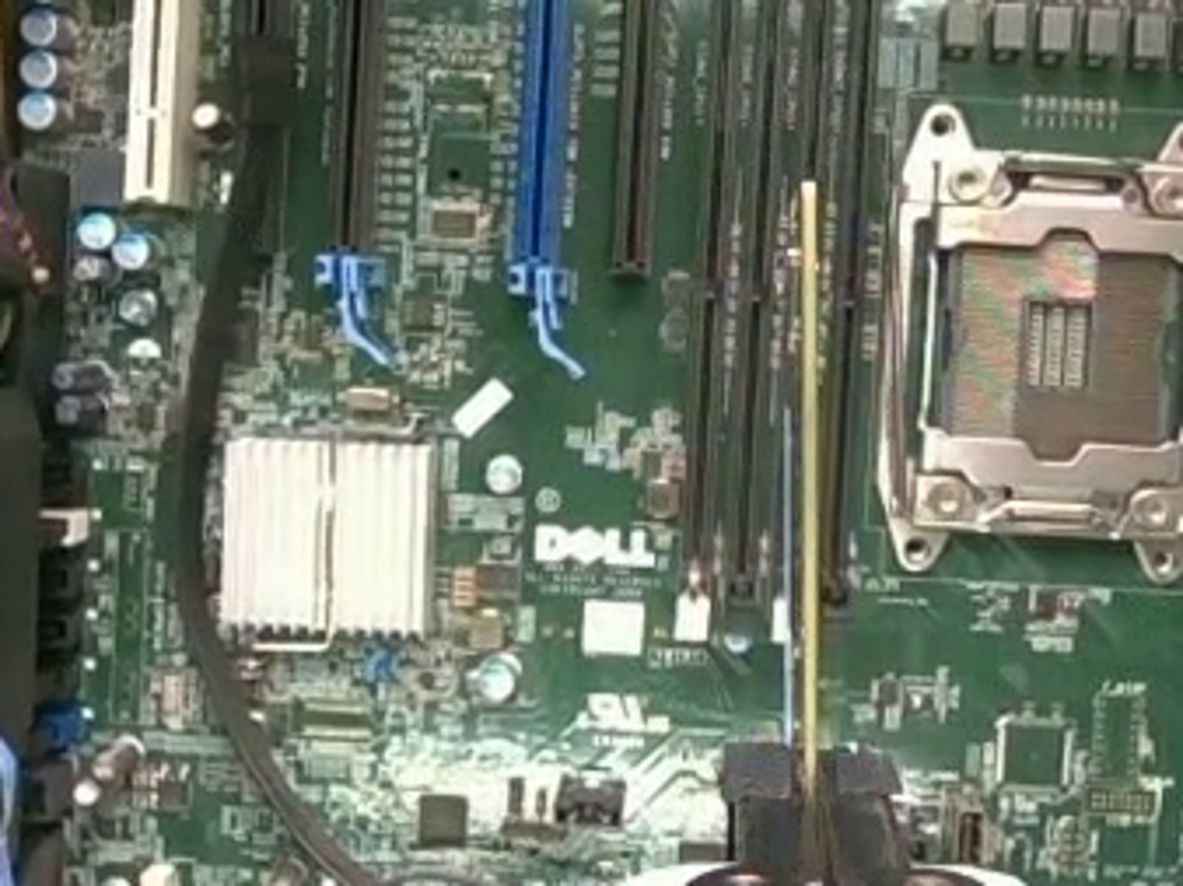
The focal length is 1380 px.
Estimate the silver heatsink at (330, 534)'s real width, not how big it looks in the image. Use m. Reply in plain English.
The width across the silver heatsink at (330, 534) works out to 0.045 m.
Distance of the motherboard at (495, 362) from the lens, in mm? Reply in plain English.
From the lens, the motherboard at (495, 362) is about 306 mm away.
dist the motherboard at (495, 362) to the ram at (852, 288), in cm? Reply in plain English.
The actual distance between the motherboard at (495, 362) and the ram at (852, 288) is close to 8.1 cm.
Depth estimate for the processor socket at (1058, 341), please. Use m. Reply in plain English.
Measured from the camera, the processor socket at (1058, 341) is 0.306 m away.
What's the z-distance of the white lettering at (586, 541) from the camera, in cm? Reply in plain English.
The camera is separated from the white lettering at (586, 541) by 30.7 cm.
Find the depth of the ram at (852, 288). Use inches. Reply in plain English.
From where the picture was taken, the ram at (852, 288) is about 12.0 in away.
